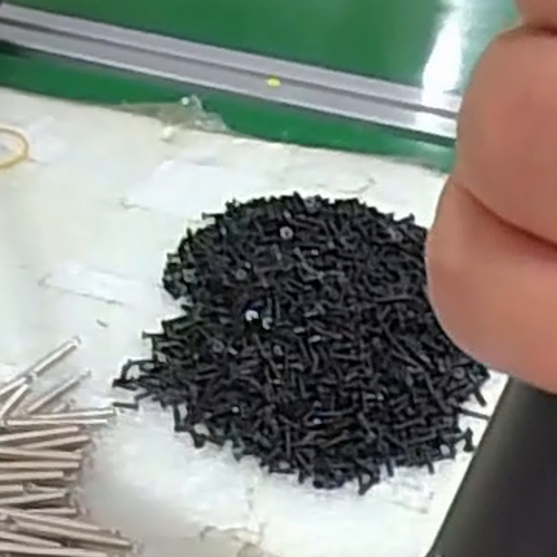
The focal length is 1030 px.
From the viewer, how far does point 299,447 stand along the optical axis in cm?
29.7

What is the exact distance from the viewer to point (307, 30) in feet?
4.154

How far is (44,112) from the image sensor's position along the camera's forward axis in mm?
453

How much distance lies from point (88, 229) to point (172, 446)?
0.116m

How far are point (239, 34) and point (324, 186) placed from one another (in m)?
0.901

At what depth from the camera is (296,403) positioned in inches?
11.92

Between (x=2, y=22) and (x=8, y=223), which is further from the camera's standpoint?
(x=2, y=22)

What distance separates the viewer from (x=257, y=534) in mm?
275

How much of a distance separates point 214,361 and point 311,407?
37mm

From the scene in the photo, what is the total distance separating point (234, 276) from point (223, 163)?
0.090 meters

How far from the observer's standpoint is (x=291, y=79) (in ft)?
1.663

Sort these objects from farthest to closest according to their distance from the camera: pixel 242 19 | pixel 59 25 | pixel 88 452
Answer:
pixel 242 19 → pixel 59 25 → pixel 88 452

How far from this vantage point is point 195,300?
0.349 m

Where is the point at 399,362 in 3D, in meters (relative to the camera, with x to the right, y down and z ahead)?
(0.037, 0.026, 0.318)

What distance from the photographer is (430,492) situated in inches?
11.46

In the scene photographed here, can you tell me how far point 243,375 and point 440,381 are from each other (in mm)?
61

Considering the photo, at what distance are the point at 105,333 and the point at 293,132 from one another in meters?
0.169

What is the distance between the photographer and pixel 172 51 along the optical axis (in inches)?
20.60

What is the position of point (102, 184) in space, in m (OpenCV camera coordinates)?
(-0.070, -0.037, 0.411)

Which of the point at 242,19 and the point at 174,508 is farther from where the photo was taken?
the point at 242,19

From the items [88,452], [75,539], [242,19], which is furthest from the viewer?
[242,19]

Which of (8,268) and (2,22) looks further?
(2,22)

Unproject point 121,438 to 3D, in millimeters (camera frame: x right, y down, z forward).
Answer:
(-47, 47, 302)
